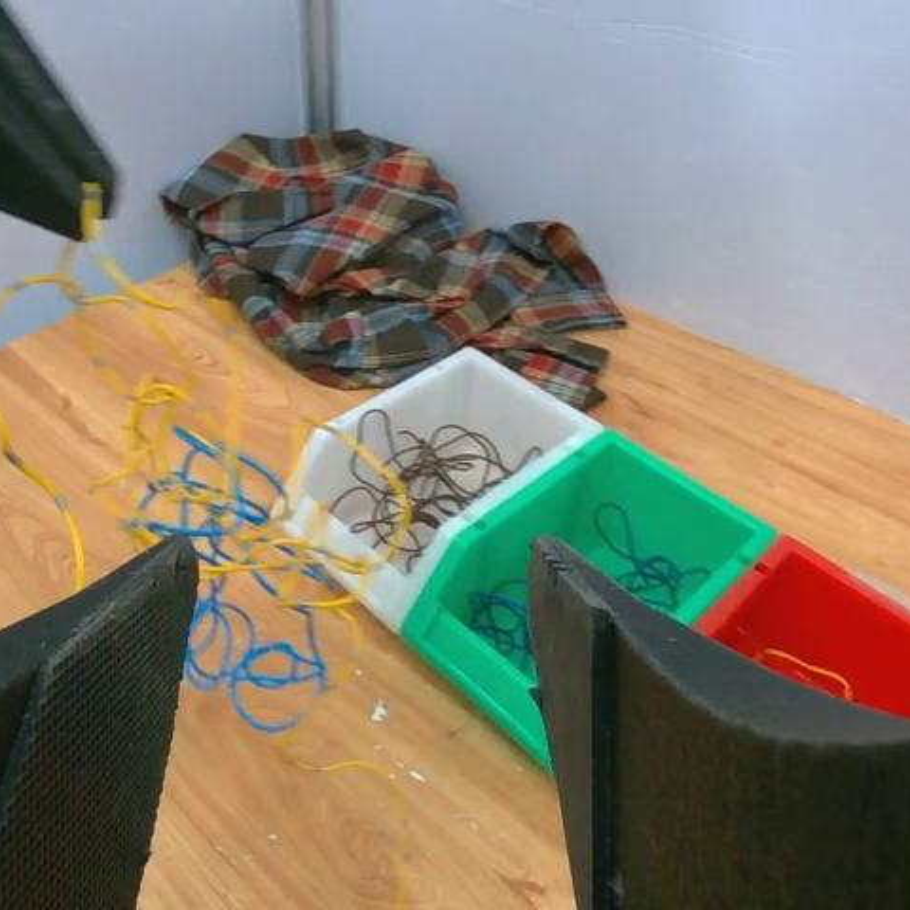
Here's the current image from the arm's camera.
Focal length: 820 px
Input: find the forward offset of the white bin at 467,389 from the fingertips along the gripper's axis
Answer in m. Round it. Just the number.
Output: 0.32
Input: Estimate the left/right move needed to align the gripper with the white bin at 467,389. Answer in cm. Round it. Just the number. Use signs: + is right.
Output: 5
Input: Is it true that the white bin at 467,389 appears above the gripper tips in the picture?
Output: yes
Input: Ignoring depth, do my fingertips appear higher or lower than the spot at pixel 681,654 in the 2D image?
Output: higher
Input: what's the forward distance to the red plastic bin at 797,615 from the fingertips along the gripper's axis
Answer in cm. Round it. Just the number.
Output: 14
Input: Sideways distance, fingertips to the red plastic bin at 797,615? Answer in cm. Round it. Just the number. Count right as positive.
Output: 23
